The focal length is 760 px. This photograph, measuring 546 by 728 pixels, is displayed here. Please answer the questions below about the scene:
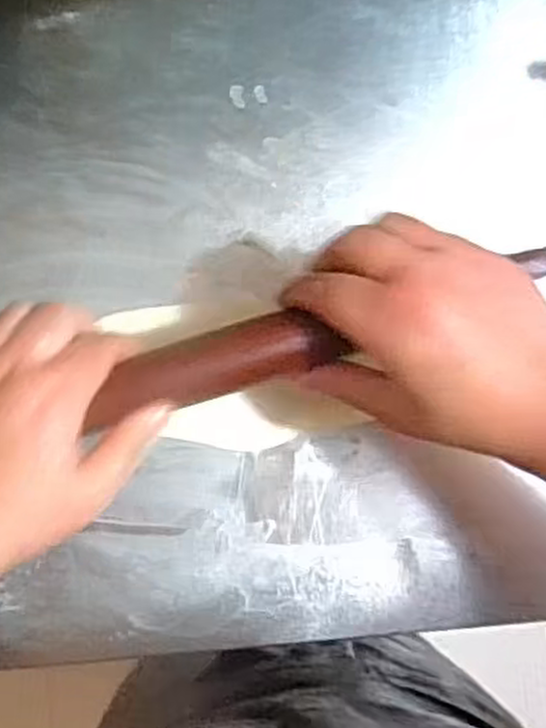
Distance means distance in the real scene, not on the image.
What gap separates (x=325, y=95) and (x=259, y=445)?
21.1cm

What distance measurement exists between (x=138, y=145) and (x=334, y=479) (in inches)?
8.84

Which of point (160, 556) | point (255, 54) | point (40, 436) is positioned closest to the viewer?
point (40, 436)

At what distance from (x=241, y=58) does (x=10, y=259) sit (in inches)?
7.26

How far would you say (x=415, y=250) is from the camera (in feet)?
1.126

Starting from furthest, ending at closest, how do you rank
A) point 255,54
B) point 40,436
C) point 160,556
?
1. point 255,54
2. point 160,556
3. point 40,436

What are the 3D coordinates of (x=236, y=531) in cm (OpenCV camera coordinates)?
(-2.2, 9.3, 42.5)

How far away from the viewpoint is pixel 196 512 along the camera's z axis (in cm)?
42.1

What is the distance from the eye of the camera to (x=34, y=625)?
404 millimetres

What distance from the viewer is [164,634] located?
1.374ft

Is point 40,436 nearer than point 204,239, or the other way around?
point 40,436

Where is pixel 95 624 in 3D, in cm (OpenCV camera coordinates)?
(-9.9, 14.5, 41.1)

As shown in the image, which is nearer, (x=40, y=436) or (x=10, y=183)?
(x=40, y=436)

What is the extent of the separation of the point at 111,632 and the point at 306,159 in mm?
293

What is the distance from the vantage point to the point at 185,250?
443 millimetres

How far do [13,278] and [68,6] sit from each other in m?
0.172

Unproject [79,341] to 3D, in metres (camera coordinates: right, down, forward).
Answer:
(-0.088, -0.010, 0.336)

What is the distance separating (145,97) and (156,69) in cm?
1.9

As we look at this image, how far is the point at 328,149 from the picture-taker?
46.4 centimetres

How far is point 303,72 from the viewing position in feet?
1.537

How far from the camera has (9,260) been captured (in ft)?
1.418

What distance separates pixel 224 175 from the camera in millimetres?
453

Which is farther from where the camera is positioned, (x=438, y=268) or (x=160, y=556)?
(x=160, y=556)
